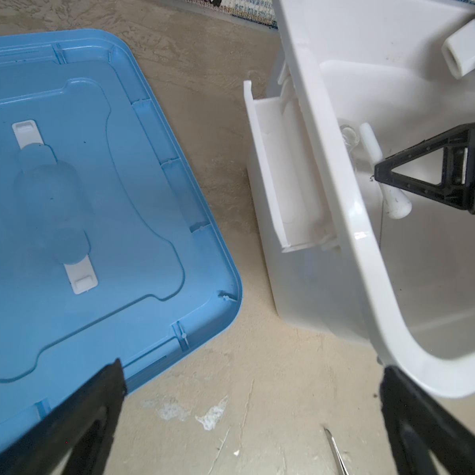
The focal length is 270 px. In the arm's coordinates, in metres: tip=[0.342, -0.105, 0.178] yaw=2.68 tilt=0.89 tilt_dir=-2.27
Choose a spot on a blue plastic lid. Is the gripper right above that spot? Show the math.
Blue plastic lid: at (30, 185)
Spot straight below the gripper: (198, 362)
Gap right in the picture: about -0.159 m
Gap up in the picture: about 0.139 m
Picture right, in the arm's axes = (cos(yaw), sin(yaw)) = (cos(2.68), sin(2.68)) = (-0.895, 0.445)
Picture up, in the arm's axes = (-sin(yaw), cos(yaw)) = (-0.445, -0.895)
Move = gap right * picture right + gap up * picture up = -0.159 * (-0.895, 0.445) + 0.139 * (-0.445, -0.895) = (0.080, -0.195) m
Target = tip + move = (0.342, -0.105) + (0.080, -0.195) = (0.422, -0.300) m
Length of the move = sqrt(0.080^2 + (-0.195)^2) = 0.211 m
Lined up (within 0.02 m)? 0.211 >= 0.02, so no
